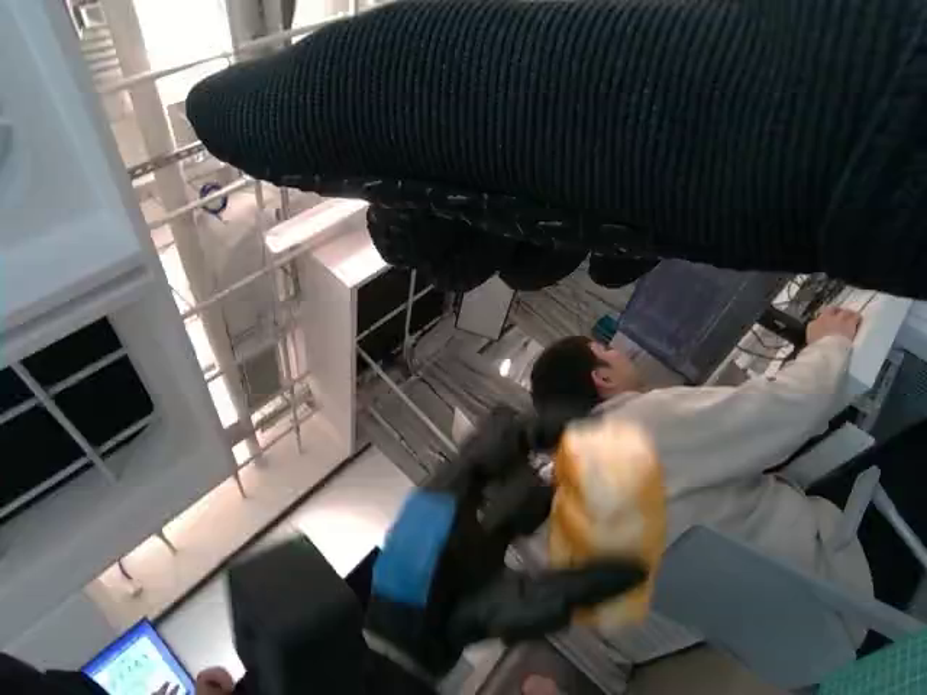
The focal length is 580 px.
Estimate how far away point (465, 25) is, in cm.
7.6
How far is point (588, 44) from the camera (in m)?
0.072
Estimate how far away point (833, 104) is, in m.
0.064
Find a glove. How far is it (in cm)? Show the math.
Location: (445, 594)
Opposite edges: (433, 479), (524, 637)
Apparent span = sqrt((524 - 433)^2 + (637 - 479)^2) = 182 px
True span ≈ 8.6 cm
Depth = focal length * true span / apparent span = 580 * 8.6 / 182 = 27.4 cm
